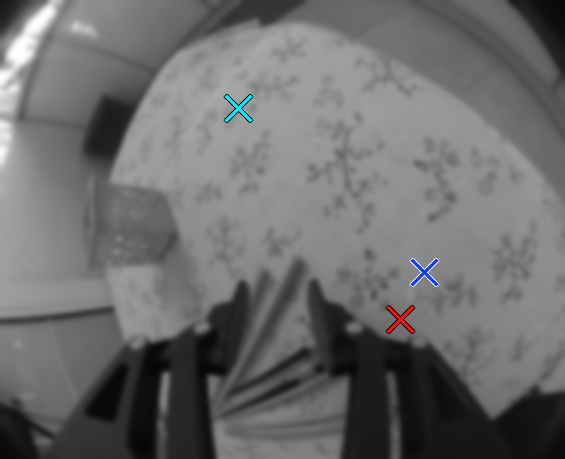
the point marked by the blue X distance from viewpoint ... 11.0 centimetres.
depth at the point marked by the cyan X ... 18.4 centimetres.
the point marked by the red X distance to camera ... 11.6 centimetres.
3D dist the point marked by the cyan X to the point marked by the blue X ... 20.7 centimetres.
